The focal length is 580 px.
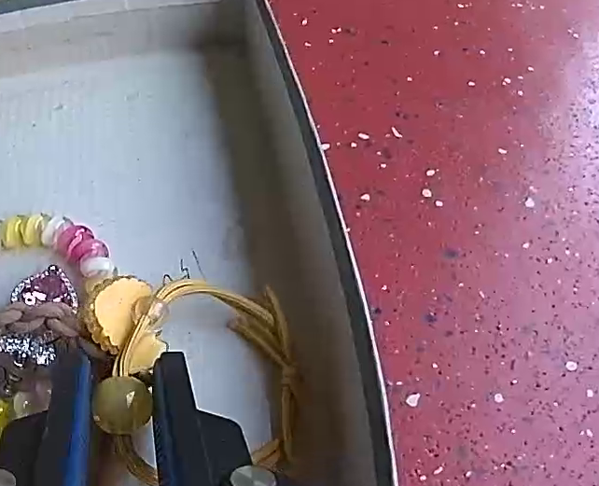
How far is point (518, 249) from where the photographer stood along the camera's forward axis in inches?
6.79

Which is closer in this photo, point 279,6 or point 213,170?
point 213,170

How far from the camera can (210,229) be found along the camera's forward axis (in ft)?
0.530

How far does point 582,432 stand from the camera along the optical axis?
0.472 ft

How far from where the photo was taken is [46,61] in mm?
190

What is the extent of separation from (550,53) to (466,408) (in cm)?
15.9

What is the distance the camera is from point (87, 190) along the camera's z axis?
0.543ft

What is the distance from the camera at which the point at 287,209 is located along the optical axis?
0.531 feet

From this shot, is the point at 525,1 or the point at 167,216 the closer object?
the point at 167,216

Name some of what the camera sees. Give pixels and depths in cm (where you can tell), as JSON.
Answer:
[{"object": "yellow cord", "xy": [226, 329]}, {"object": "yellow bead", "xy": [123, 404], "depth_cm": 11.2}]

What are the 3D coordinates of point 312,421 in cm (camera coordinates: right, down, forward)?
(0.5, 4.1, 13.2)

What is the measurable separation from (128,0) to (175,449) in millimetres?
156

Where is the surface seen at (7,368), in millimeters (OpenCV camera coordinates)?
(-70, 32, 125)

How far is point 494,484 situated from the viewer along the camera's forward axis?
0.136 m

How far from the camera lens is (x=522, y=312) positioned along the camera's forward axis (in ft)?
0.530

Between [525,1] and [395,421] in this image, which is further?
[525,1]

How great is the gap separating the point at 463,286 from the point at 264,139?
7.6 cm

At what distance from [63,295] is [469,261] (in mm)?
116
